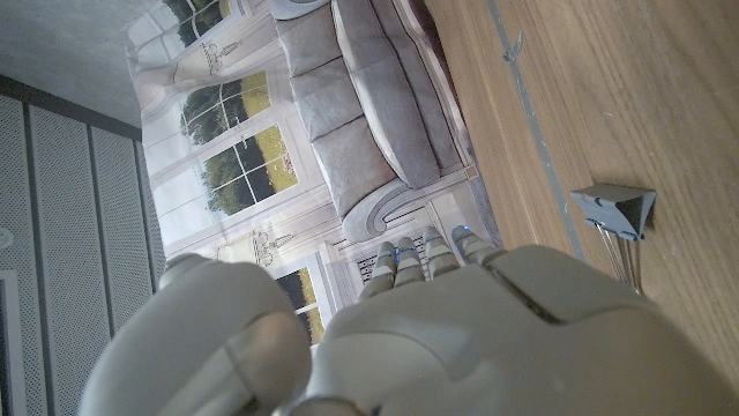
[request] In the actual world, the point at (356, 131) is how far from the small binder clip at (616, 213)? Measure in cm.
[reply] 53.9 cm
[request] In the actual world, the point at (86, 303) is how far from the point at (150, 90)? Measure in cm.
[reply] 95.0 cm
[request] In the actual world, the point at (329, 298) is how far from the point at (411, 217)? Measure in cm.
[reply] 27.0 cm
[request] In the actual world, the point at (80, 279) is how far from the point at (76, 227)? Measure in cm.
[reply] 21.9 cm
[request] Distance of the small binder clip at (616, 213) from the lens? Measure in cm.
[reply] 19.3 cm
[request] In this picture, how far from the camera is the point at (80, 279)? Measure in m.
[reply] 1.131 m
